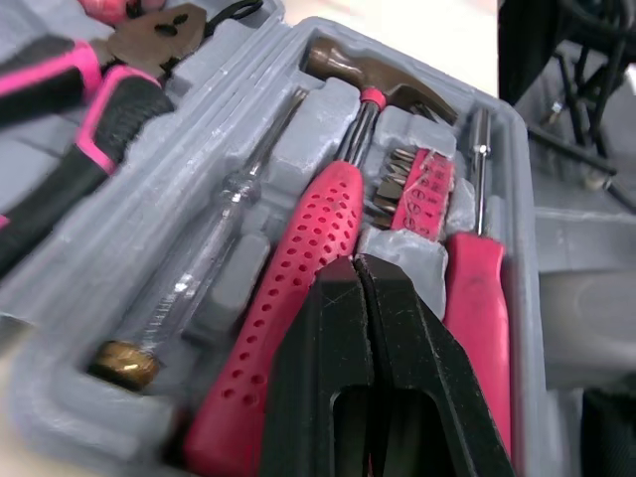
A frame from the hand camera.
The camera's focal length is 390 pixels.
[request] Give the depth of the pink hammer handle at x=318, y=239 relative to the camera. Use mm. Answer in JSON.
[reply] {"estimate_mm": 120}
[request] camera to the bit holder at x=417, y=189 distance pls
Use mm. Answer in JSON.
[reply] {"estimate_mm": 154}
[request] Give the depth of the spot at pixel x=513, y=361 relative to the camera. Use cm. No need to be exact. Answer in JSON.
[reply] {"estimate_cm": 12}
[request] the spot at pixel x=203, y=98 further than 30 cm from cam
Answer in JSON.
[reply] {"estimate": false}
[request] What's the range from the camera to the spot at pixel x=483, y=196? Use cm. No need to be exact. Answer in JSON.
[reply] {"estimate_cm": 17}
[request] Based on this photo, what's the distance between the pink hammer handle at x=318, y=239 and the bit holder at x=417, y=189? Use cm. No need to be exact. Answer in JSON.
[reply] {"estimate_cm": 6}
